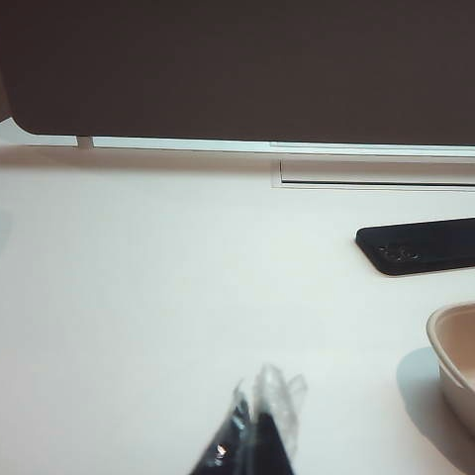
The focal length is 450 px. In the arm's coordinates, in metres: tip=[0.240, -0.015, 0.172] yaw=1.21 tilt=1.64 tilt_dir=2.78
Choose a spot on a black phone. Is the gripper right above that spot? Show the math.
Black phone: at (439, 244)
Where the gripper would land: below the image
Gap right in the image ≈ 0.161 m
Gap up in the image ≈ 0.355 m
Image right, in the arm's axes = (cos(yaw), sin(yaw)) = (cos(1.21), sin(1.21)) = (0.353, 0.936)
Image up, in the arm's axes = (-sin(yaw), cos(yaw)) = (-0.936, 0.353)
Move = gap right * image right + gap up * image up = 0.161 * (0.353, 0.936) + 0.355 * (-0.936, 0.353) = (-0.275, 0.276) m
New position = tip + move = (0.240, -0.015) + (-0.275, 0.276) = (-0.035, 0.261) m
Distance to move = sqrt((-0.275)^2 + 0.276^2) = 0.390 m
Lined up (within 0.02 m)? 0.390 >= 0.02, so no
